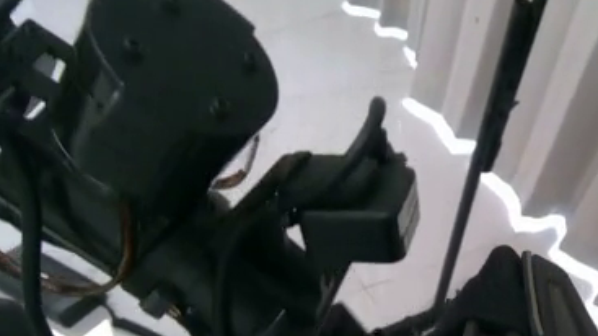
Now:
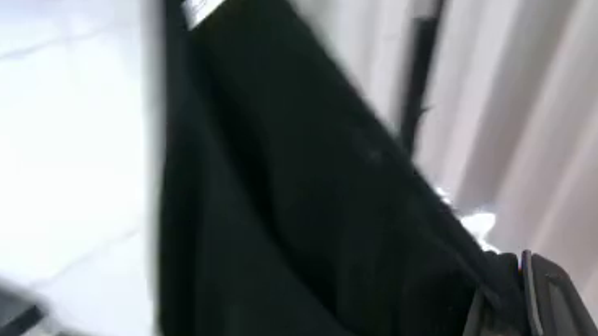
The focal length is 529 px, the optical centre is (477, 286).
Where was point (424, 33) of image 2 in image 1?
[522, 21]
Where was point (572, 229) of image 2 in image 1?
out of view
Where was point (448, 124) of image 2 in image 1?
[529, 118]
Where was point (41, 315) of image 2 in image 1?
[103, 299]
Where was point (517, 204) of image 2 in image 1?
out of view
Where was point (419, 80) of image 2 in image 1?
[514, 71]
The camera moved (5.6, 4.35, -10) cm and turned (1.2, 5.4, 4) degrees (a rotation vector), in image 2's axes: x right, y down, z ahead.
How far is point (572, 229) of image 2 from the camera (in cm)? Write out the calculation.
Same point in image 1: out of view, so can't triangulate
Estimated depth ≈ 130.3 cm
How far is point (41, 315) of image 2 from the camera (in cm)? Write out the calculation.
Same point in image 1: (103, 299)
Lens distortion: too large to triangulate
Estimated depth ≈ 108.4 cm
